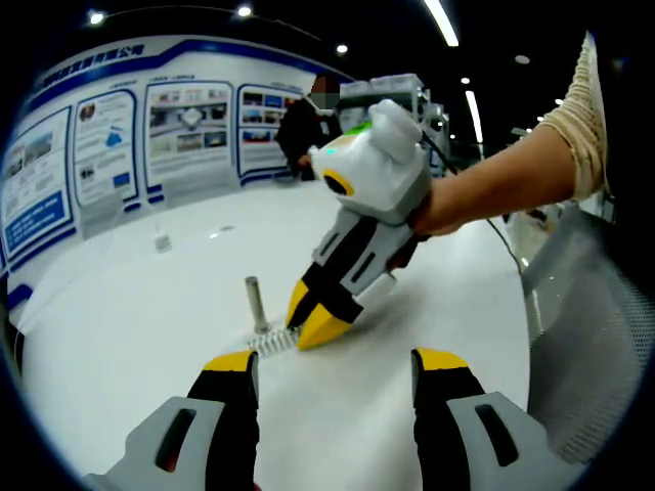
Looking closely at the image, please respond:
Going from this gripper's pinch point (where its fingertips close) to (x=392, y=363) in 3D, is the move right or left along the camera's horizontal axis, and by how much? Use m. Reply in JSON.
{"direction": "right", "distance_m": 0.049}

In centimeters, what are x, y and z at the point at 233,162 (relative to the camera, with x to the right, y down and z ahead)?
(-104.4, -96.0, 204.2)

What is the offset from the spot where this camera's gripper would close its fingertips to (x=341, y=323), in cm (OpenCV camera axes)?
(0.5, -0.2, 4.7)

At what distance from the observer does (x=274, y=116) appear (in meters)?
2.204

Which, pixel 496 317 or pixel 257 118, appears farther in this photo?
pixel 257 118

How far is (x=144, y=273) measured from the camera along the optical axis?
0.279 metres

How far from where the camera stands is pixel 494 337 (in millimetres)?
169

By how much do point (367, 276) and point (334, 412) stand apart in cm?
10.3

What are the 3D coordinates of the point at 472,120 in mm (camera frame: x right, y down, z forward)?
(2702, -2493, 2916)

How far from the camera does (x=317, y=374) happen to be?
0.153 m

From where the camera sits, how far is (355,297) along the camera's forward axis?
6.05 inches

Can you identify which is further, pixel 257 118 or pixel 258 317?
pixel 257 118

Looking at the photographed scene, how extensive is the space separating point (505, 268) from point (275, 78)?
9.503ft

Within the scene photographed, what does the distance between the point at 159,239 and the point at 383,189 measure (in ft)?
1.408

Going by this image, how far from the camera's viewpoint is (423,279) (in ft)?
0.925

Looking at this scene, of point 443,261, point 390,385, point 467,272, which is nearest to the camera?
point 390,385

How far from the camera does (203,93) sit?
4.763 ft

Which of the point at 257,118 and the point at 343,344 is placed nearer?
the point at 343,344

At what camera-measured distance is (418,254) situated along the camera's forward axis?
359 millimetres

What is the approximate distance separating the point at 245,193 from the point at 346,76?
3255 millimetres

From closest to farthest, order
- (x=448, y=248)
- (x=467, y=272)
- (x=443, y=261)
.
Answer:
(x=467, y=272) < (x=443, y=261) < (x=448, y=248)

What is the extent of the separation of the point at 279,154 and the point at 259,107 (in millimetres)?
673

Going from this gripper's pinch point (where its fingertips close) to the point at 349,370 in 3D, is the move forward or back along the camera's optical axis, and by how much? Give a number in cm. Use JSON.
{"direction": "forward", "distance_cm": 4.1}

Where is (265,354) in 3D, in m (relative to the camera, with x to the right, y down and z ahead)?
(-0.057, 0.091, 0.169)

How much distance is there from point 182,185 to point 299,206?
65.3cm

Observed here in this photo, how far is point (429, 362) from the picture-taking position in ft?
0.277

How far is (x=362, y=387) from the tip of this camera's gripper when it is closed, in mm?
56
